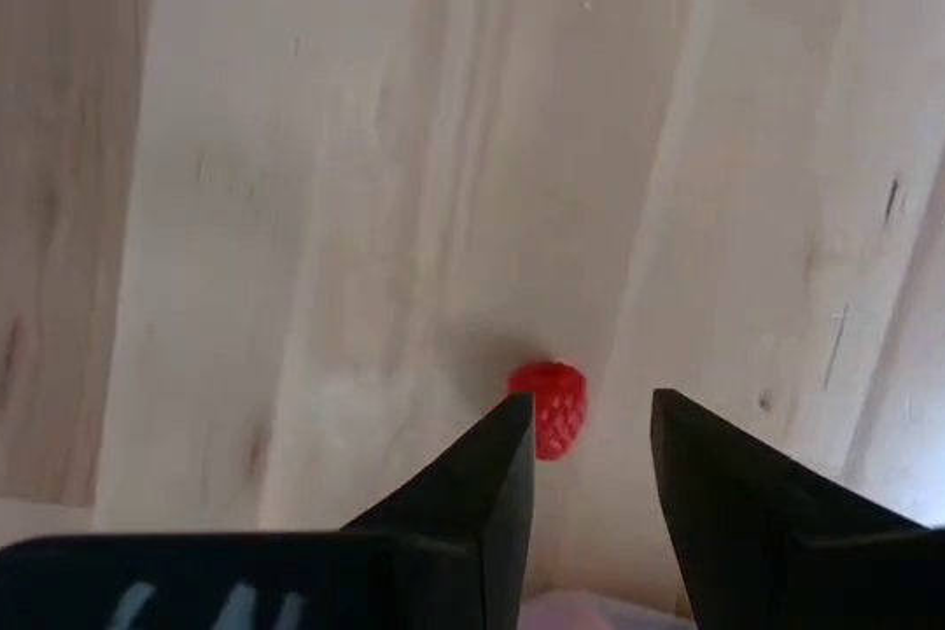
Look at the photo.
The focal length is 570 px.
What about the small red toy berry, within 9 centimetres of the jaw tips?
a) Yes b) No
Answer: a
